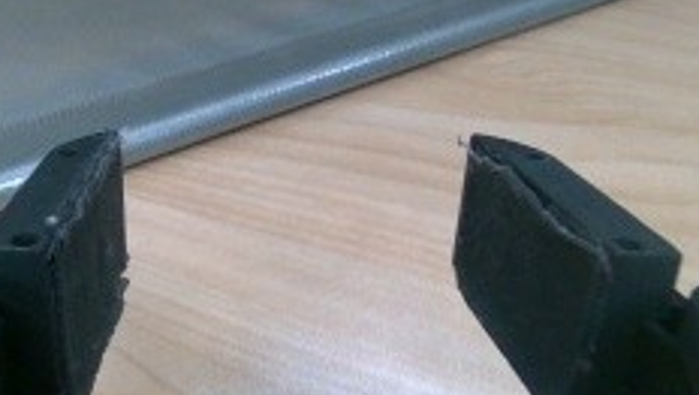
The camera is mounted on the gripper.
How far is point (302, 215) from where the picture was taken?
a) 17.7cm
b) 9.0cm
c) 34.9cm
a) 17.7cm
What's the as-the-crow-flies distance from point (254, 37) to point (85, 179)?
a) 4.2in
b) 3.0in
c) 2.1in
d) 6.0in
d) 6.0in
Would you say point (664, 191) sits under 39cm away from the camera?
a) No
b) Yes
b) Yes
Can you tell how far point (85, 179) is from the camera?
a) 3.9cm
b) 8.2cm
b) 8.2cm
